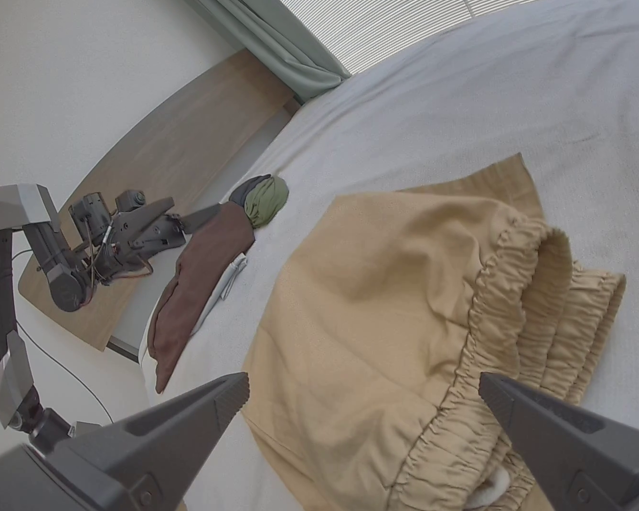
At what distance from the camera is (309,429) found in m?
0.128

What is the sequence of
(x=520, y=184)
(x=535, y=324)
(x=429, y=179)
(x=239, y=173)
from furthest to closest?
(x=239, y=173) → (x=429, y=179) → (x=520, y=184) → (x=535, y=324)

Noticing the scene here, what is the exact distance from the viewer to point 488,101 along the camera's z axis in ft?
0.765

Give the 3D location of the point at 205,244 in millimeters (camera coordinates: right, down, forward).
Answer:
(-252, -24, 534)

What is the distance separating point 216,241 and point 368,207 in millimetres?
406

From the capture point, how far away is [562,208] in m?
0.115

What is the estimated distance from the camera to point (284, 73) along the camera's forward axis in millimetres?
1089

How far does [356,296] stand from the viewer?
0.615 ft

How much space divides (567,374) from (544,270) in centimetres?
4.9

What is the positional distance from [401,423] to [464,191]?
17.8cm

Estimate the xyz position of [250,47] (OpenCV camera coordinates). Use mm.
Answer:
(-389, -1028, 1012)

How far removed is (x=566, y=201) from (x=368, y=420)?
0.189 metres

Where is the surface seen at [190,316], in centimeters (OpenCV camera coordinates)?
(-24.7, 11.4, 44.5)

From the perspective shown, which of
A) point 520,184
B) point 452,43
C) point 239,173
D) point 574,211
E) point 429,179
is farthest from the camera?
point 239,173

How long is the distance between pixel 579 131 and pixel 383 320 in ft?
0.767

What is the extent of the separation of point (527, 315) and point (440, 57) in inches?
26.47

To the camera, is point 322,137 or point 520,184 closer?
point 520,184

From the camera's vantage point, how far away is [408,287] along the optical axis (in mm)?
156

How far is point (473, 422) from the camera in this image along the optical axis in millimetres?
84

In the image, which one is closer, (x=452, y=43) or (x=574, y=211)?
(x=574, y=211)

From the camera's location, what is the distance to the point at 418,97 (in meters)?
0.376

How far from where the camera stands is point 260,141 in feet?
3.806

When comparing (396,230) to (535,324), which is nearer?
(535,324)
